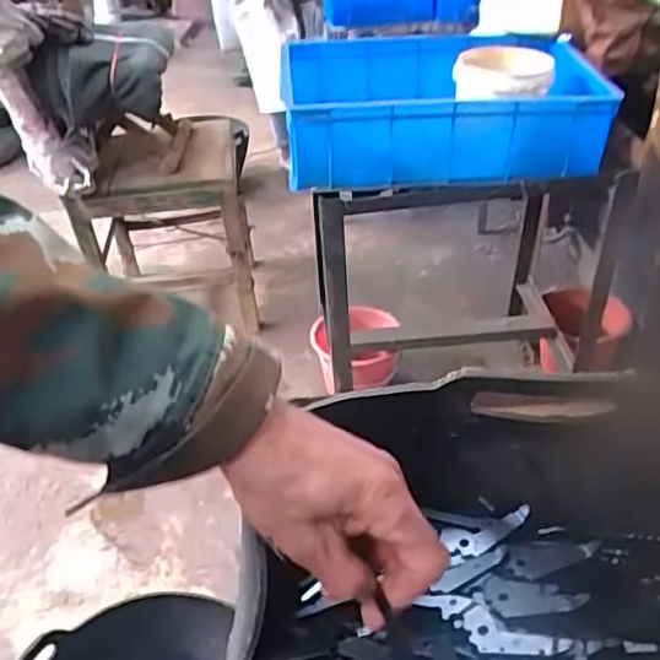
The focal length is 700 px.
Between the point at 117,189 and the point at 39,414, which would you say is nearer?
the point at 39,414

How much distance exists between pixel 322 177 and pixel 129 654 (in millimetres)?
808

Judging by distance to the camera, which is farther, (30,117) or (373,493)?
(30,117)

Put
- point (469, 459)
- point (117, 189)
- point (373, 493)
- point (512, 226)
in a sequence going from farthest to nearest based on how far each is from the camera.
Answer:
1. point (512, 226)
2. point (117, 189)
3. point (469, 459)
4. point (373, 493)

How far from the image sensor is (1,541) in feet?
4.907

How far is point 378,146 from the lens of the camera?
1115 mm

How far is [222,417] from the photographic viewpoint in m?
0.340

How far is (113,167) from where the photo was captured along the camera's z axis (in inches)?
82.03

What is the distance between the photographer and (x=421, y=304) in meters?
2.220

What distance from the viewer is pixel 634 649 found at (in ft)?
1.296

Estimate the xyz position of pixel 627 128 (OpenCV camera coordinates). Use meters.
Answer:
(0.689, -0.467, 1.630)

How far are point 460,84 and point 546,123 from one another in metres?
0.151

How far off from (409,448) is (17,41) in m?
1.408

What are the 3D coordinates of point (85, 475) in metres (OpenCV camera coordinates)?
(-0.562, 0.334, 1.616)

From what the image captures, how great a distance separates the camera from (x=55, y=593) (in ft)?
4.475

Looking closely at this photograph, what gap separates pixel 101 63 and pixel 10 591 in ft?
3.739

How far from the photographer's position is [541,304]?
5.645ft

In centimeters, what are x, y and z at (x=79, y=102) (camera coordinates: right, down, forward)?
(-56.0, -50.8, 157.0)

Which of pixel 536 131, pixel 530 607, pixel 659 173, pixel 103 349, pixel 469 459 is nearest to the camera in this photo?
pixel 103 349

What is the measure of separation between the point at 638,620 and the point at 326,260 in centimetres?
86.1

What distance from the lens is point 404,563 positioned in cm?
34.6

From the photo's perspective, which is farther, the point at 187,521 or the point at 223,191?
the point at 223,191

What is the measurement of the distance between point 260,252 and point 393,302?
485 mm
